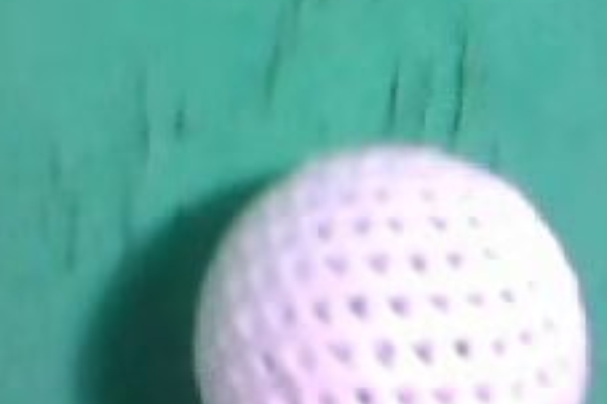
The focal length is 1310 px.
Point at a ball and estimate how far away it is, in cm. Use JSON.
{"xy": [391, 341], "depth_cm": 12.9}
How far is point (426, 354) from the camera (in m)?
0.13
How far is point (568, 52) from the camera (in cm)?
15.2
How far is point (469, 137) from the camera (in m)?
0.15
